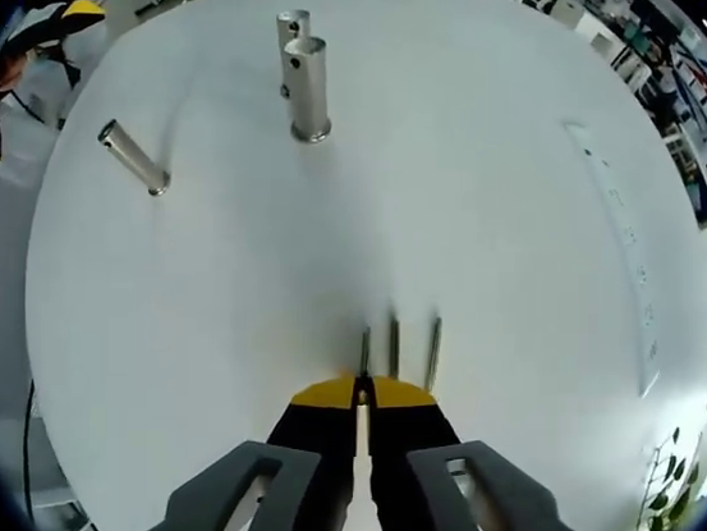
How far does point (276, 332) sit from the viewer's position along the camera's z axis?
0.126 metres

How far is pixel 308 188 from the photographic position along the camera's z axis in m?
0.144

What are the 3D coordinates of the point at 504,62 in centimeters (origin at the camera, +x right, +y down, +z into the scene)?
(17.0, -22.4, 20.2)

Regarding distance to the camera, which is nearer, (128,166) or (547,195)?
(128,166)

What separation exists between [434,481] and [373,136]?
0.171 meters

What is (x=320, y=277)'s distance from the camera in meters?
0.134

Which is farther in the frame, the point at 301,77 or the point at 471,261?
the point at 471,261

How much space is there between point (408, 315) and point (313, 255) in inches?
2.22

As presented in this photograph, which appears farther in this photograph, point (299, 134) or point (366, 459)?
point (299, 134)

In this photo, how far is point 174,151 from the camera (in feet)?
0.477

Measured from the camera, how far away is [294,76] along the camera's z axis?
10.4 centimetres

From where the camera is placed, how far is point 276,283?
0.431 ft

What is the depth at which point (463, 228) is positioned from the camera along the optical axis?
0.479 ft

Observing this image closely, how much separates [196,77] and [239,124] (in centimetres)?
9.4

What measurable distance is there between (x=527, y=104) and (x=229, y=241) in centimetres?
27.6

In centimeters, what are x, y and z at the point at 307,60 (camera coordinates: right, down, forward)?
(-2.0, -9.0, 9.4)

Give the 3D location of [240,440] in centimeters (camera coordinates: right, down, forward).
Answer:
(-5.8, 9.2, 11.1)

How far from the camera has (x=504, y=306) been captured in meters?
0.137

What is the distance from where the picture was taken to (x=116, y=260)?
12.5cm

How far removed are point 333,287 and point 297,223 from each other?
3.9 centimetres

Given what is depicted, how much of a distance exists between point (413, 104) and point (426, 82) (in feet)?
0.113
